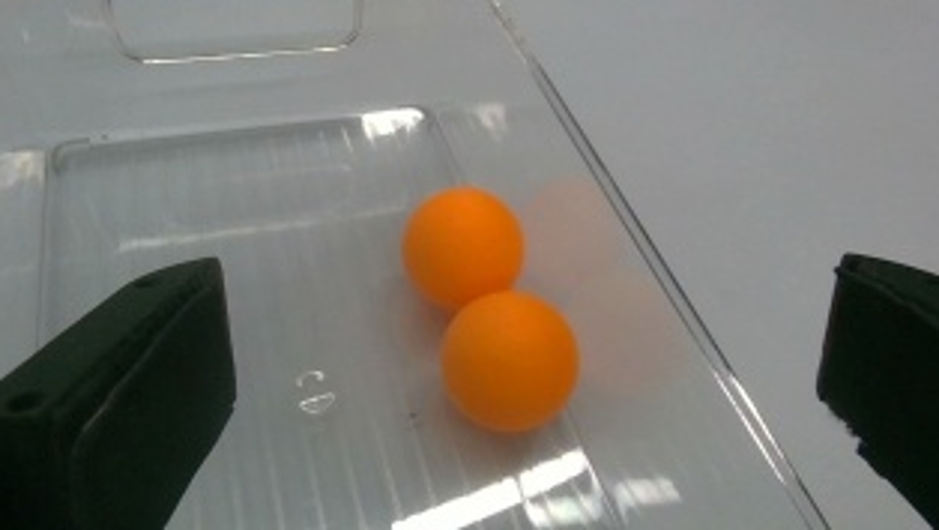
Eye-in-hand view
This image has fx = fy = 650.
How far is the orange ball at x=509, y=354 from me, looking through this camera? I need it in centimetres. 17.6 cm or so.
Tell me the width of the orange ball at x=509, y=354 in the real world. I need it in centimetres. Around 3.7 cm, I'd say.
